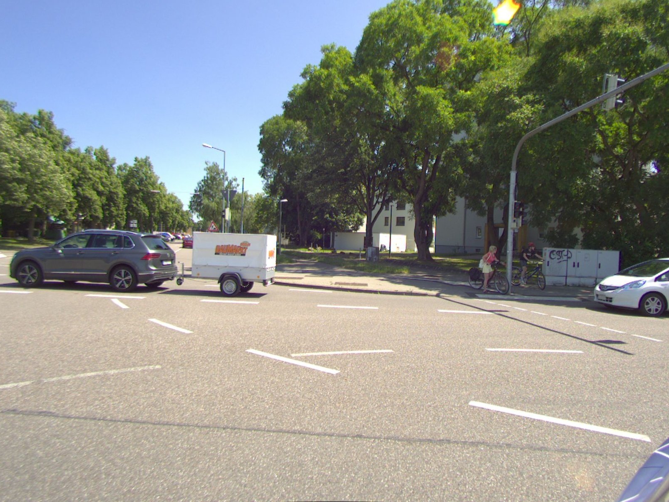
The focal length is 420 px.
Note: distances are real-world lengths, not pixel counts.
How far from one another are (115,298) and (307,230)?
56807 mm

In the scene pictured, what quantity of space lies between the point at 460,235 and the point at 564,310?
39758 mm

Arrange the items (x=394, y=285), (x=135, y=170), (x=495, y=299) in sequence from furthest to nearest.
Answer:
(x=135, y=170), (x=394, y=285), (x=495, y=299)

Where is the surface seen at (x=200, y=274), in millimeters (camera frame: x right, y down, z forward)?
(-3662, 618, 11377)

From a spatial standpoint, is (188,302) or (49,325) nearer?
(49,325)

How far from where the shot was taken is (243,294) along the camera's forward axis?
11520mm

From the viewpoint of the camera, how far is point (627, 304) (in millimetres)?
10588

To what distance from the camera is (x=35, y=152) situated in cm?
3437

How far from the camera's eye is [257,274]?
11.3 metres

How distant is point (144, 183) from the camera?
71.7 m

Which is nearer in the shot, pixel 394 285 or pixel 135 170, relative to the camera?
pixel 394 285

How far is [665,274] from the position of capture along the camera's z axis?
34.8 feet

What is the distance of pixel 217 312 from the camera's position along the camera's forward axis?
27.4 feet

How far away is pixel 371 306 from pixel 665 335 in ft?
18.8

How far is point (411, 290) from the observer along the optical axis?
1387 centimetres

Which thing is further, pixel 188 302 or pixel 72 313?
pixel 188 302

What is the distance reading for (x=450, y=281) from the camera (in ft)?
55.6

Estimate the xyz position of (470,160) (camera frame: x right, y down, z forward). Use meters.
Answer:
(7.86, -5.03, 23.99)

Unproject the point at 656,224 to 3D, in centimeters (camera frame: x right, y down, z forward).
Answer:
(1297, -104, 1672)

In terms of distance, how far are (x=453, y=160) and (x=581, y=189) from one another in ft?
32.4

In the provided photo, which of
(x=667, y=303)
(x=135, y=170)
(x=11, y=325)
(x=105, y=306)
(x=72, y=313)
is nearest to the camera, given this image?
(x=11, y=325)

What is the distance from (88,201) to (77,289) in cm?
4984

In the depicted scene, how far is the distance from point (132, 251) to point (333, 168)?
2631cm
